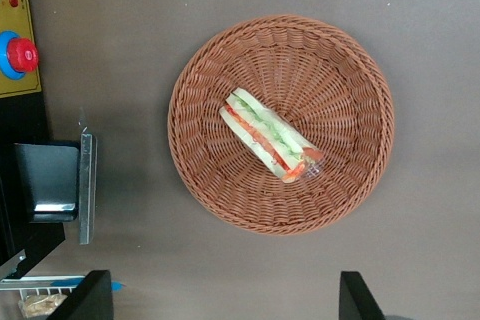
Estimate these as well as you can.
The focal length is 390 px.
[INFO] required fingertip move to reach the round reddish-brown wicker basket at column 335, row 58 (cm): 11.4 right, then 11.6 up, then 35.9 forward
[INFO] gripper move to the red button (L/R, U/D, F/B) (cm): 27.2 left, then 11.8 up, then 32.6 forward
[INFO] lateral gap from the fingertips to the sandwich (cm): 2.9 right
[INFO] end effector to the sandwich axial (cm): 30.7
